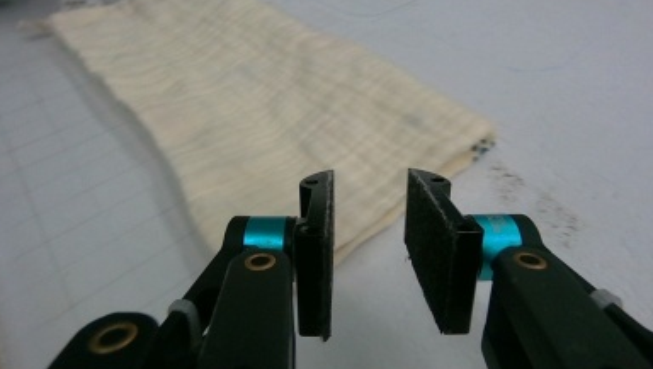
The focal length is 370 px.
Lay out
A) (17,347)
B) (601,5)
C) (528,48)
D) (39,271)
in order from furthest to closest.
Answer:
(601,5), (528,48), (39,271), (17,347)

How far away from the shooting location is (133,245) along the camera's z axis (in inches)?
6.48

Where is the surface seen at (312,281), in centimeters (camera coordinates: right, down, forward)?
(-0.3, 1.9, 7.4)

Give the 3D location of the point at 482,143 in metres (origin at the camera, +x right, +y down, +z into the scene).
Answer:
(0.085, -0.022, 0.200)

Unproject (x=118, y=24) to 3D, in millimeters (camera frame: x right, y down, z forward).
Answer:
(-170, -131, 304)

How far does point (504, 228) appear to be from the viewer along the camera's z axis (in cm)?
7.5

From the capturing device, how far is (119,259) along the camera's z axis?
16.0 cm

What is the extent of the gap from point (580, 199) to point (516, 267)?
14.1cm

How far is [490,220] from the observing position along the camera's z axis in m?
0.08

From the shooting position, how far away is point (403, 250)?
15.8 centimetres

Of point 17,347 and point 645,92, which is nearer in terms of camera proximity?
point 17,347

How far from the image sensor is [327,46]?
0.27m

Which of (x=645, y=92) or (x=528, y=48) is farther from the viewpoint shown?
(x=528, y=48)

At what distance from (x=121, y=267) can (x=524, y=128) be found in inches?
8.52

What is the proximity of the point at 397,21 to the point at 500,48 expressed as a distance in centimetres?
8.2

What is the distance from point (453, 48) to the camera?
266 mm

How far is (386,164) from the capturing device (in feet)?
0.63

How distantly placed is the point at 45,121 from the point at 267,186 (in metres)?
0.15

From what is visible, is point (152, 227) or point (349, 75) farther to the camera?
point (349, 75)

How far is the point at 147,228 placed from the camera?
0.17m

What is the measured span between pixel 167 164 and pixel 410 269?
13.5 cm

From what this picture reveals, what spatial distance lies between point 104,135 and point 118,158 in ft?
0.08

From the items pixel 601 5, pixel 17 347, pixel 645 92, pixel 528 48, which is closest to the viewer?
pixel 17 347
